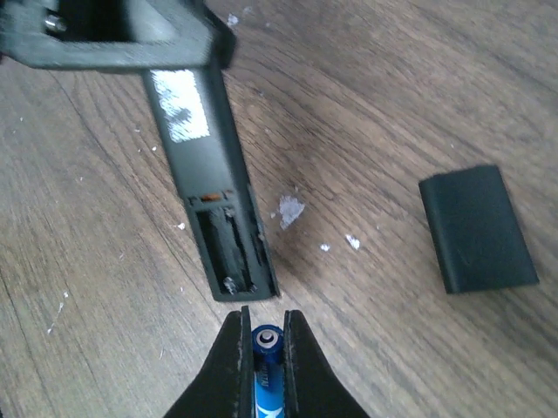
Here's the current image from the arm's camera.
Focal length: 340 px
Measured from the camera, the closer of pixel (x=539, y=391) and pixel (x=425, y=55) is pixel (x=539, y=391).
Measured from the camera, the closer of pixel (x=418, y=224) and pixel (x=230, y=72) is pixel (x=418, y=224).
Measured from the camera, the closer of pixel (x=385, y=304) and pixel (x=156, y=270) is pixel (x=385, y=304).
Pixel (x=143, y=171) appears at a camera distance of 25.7 centimetres.
